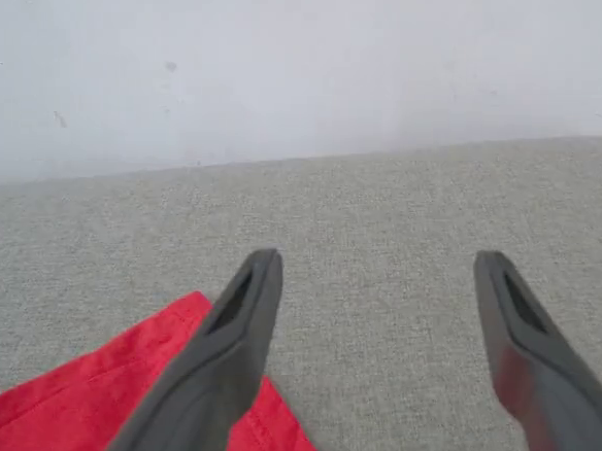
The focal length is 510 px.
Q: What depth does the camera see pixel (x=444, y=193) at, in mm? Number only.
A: 363
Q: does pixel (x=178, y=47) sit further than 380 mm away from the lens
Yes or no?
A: Yes
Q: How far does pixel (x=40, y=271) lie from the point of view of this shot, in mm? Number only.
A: 338
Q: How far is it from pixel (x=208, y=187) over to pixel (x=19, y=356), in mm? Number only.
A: 167
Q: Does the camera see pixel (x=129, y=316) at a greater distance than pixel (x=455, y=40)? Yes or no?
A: No
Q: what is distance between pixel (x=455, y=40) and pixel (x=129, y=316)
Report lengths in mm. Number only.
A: 369
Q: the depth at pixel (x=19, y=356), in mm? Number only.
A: 283
